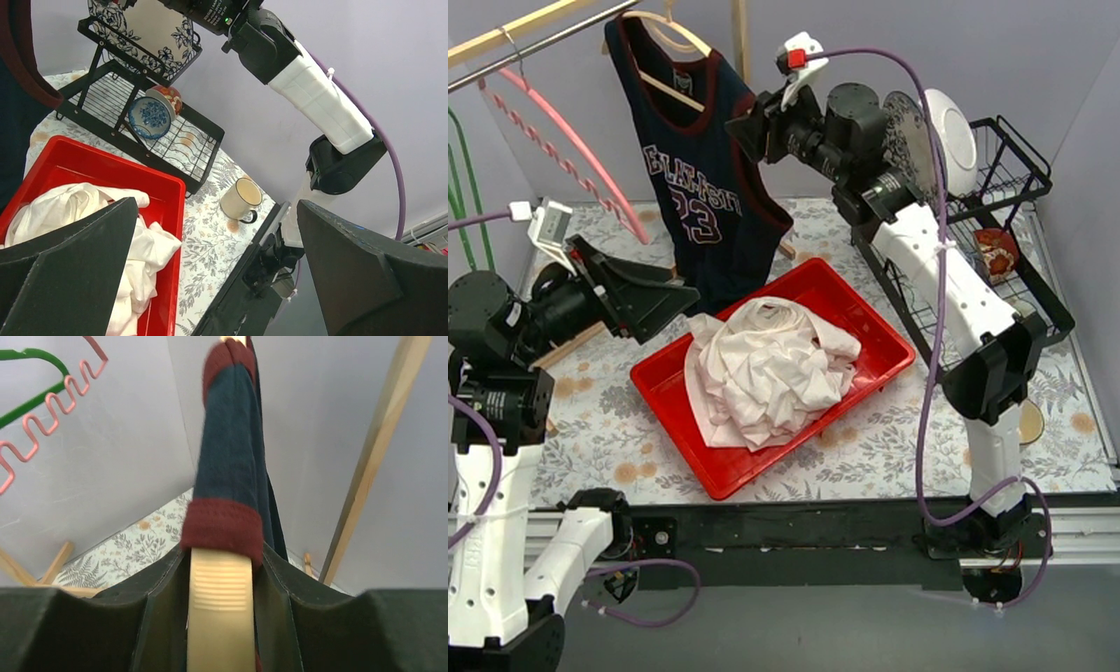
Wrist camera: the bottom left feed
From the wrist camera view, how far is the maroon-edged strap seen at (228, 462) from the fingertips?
6.4 cm

